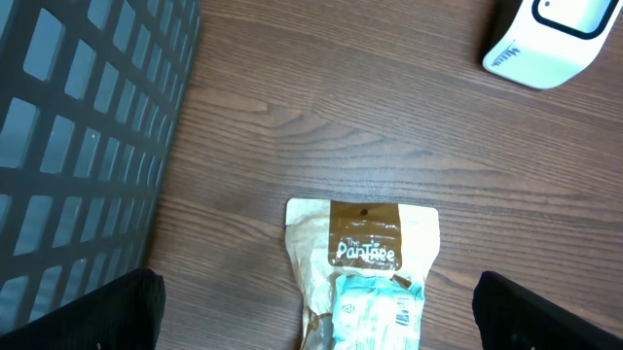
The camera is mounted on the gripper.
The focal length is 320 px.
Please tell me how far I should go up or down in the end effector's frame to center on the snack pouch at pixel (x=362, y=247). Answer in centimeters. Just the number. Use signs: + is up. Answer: -11.8
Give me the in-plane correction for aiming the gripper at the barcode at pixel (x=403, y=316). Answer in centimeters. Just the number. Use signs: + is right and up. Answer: 7.8, -15.4
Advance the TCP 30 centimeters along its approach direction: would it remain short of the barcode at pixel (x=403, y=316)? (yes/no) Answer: No.
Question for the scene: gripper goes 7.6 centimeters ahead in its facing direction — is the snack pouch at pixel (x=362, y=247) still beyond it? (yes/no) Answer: Yes.
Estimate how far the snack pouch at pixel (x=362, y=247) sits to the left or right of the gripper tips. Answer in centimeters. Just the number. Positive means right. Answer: 4.7
